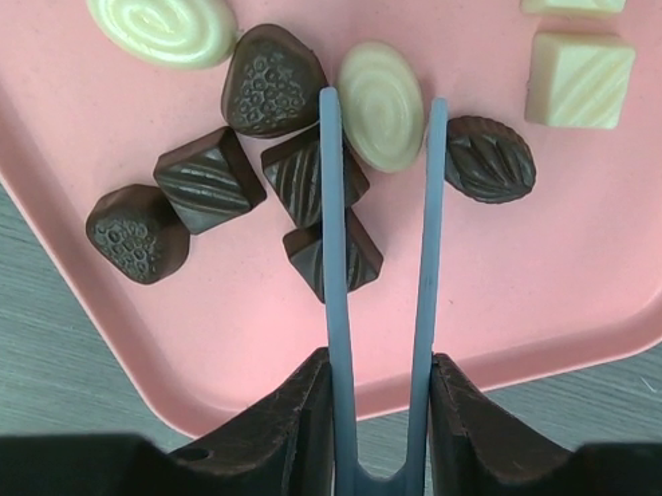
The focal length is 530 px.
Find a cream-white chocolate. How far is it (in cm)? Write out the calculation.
Pixel: (172, 22)
Edge pixels: (97, 22), (235, 22)
Apparent span = 235 - 97 = 138 px
Actual span ≈ 3.5 cm
Depth = focal length · actual span / apparent span = 530 · 3.5 / 138 = 13.4 cm
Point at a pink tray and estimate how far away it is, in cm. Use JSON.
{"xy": [568, 278], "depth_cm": 20.0}
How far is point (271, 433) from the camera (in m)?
0.083
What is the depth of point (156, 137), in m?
0.165
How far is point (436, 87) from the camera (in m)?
0.163
